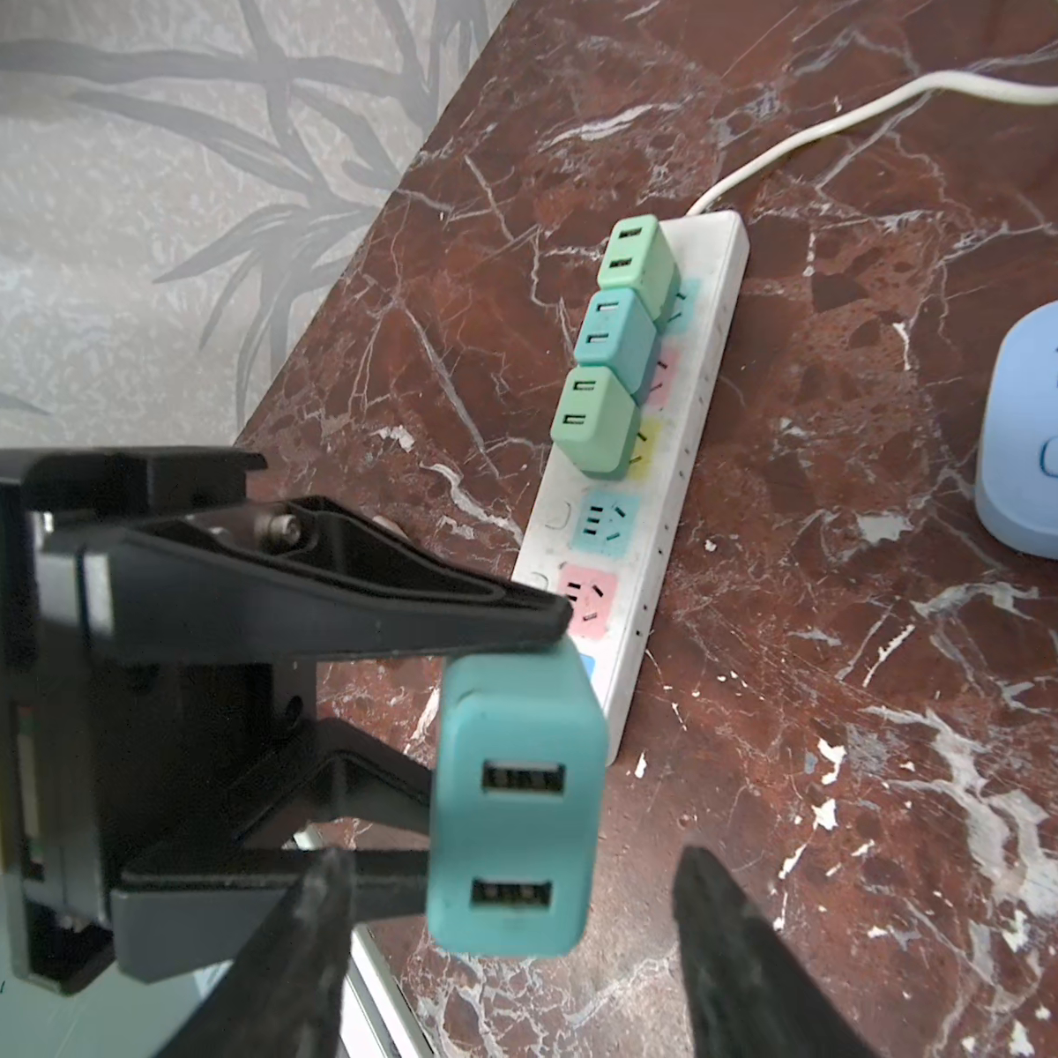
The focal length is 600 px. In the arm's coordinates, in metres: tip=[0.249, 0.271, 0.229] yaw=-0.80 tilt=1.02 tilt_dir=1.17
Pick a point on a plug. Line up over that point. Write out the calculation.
Plug: pixel (519, 796)
Where the gripper would land: (497, 873)
Offset right in the image ≈ 0.008 m
Offset up in the image ≈ 0.010 m
Image right, in the arm's axes = (cos(yaw), sin(yaw)) = (cos(-0.80), sin(-0.80)) = (0.697, -0.717)
Image up, in the arm's axes = (-sin(yaw), cos(yaw)) = (0.717, 0.697)
Move = offset right × image right + offset up × image up = 0.008 × (0.697, -0.717) + 0.010 × (0.717, 0.697) = (0.013, 0.001) m
Target = tip + move = (0.249, 0.271) + (0.013, 0.001) = (0.262, 0.272) m
Distance to move = √(0.013² + 0.001²) = 0.013 m
Lined up already (within 0.02 m)? 0.013 < 0.02, so yes
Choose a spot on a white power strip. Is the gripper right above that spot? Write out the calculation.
White power strip: pixel (689, 384)
Where the gripper would land: (497, 873)
Offset right in the image ≈ 0.005 m
Offset up in the image ≈ 0.210 m
Image right, in the arm's axes = (cos(yaw), sin(yaw)) = (cos(-0.80), sin(-0.80)) = (0.697, -0.717)
Image up, in the arm's axes = (-sin(yaw), cos(yaw)) = (0.717, 0.697)
Move = offset right × image right + offset up × image up = 0.005 × (0.697, -0.717) + 0.210 × (0.717, 0.697) = (0.154, 0.143) m
Target = tip + move = (0.249, 0.271) + (0.154, 0.143) = (0.403, 0.414) m
Distance to move = √(0.154² + 0.143²) = 0.210 m
Lined up (within 0.02 m)? 0.210 ≥ 0.02, so no
